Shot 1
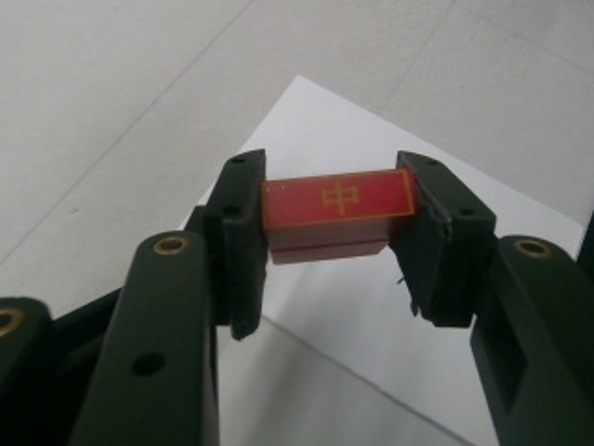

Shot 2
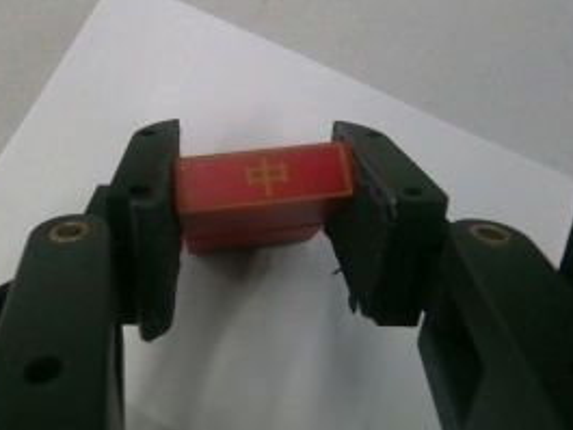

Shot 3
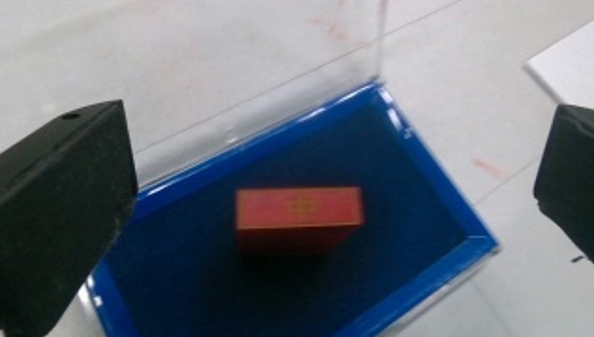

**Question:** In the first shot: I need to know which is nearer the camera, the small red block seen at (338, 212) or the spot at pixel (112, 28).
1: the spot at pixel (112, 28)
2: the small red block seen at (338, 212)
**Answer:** 2

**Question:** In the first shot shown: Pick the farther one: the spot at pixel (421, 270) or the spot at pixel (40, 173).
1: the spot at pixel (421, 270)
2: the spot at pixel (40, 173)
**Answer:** 2

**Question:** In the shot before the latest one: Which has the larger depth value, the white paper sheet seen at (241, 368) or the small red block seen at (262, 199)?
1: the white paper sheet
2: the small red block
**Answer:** 1

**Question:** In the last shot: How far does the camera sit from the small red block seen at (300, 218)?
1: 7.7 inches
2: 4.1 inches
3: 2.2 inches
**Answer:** 2

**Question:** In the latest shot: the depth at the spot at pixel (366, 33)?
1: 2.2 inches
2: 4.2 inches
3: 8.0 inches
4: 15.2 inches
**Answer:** 3

